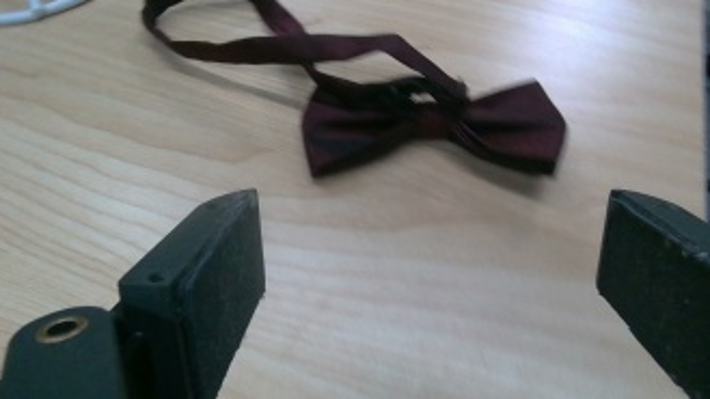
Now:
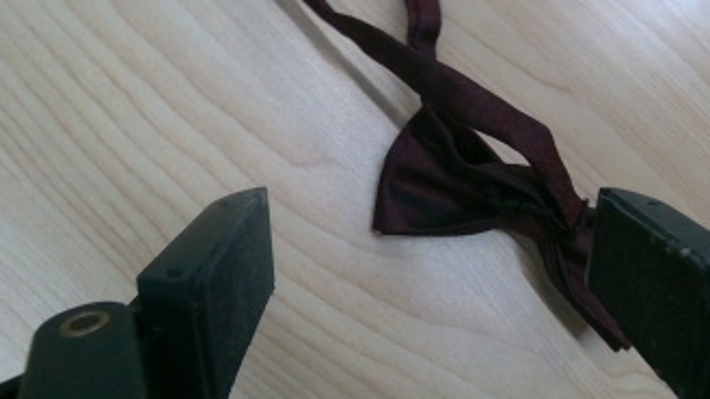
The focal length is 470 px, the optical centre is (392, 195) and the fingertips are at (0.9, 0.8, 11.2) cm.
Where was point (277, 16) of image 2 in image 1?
[189, 81]
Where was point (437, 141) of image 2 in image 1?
[335, 95]
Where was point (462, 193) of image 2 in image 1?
[371, 120]
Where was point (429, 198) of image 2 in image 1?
[346, 138]
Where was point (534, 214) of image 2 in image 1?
[429, 107]
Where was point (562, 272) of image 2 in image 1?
[479, 142]
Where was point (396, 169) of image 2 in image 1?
[312, 127]
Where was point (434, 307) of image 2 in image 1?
[391, 216]
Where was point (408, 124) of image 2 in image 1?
[310, 100]
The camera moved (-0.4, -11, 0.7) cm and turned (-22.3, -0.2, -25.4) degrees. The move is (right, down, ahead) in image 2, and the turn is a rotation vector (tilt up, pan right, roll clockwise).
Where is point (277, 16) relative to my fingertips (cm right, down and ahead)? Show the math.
In image 1: (189, 81)
Lens distortion: small
With the camera's turn undone = (189, 81) rotated by (22.3, 0.2, 25.4) degrees = (273, -244)
Parallax in y = -244 - 16 = -260 px
Pixels from centre = -244 - 195 = -439 px
Depth = (focal length * move down - pixels from centre * move ahead) / parallax = (470 * (-11) - (-439) * 0.7) / (-260) = (-5170 - (-307.3)) / (-260) = -4862.7 / (-260) = 18.7 cm
Right of the camera = (x - centre x) * depth / focal length = (277 - 392) * 18.7 / 470 = -4.6 cm
Down from the camera = (y - centre y) * depth / focal length = (16 - 195) * 18.7 / 470 = -7.1 cm
From the fingertips = (right, down, depth) - fingertips = (-4.6, -7.1, 18.7) - (0.9, 0.8, 11.2) = (-5.5, -7.9, 7.5) cm
Is that point where the fingertips would close? no
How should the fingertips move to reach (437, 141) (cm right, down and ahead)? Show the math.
In image 1: (335, 95)
Lens distortion: small
With the camera's turn undone = (335, 95) rotated by (22.3, 0.2, 25.4) degrees = (429, -138)
Parallax in y = -138 - 141 = -279 px
Pixels from centre = -138 - 195 = -333 px
Depth = (focal length * move down - pixels from centre * move ahead) / parallax = (470 * (-11) - (-333) * 0.7) / (-279) = (-5170 - (-233.1)) / (-279) = -4936.9 / (-279) = 17.7 cm
Right of the camera = (x - centre x) * depth / focal length = (437 - 392) * 17.7 / 470 = 1.7 cm
Down from the camera = (y - centre y) * depth / focal length = (141 - 195) * 17.7 / 470 = -2.0 cm
From the fingertips = (right, down, depth) - fingertips = (1.7, -2.0, 17.7) - (0.9, 0.8, 11.2) = (0.8, -2.8, 6.5) cm
Is that point where the fingertips would close? no
